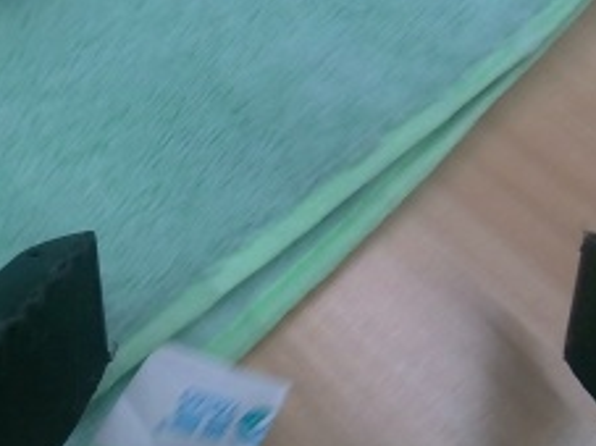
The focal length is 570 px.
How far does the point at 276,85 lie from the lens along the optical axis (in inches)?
5.36

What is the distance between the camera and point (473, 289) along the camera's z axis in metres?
0.120

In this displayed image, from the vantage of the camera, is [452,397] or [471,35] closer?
[452,397]

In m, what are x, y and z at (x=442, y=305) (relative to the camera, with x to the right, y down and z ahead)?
(0.030, 0.017, 0.119)

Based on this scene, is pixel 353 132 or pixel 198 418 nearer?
pixel 198 418

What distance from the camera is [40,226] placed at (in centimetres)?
12.0

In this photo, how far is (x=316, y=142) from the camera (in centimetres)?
12.9

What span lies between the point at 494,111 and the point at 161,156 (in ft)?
0.264

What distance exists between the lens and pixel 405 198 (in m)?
0.130

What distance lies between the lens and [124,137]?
5.14 inches

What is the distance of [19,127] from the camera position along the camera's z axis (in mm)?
132

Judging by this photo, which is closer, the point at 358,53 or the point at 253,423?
the point at 253,423

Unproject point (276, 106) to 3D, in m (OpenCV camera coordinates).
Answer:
(-0.005, -0.027, 0.134)

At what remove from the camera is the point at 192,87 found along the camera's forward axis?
0.136 m

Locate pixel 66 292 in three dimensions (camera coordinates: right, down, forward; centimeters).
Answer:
(-3.1, 0.9, 7.6)

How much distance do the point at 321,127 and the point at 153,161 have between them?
0.039 metres

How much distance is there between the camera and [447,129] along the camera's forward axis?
0.129m

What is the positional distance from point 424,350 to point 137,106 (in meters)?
0.085

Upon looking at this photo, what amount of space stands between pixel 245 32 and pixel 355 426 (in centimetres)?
9.6

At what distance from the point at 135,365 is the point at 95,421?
0.012 metres

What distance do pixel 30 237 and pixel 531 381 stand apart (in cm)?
10.4
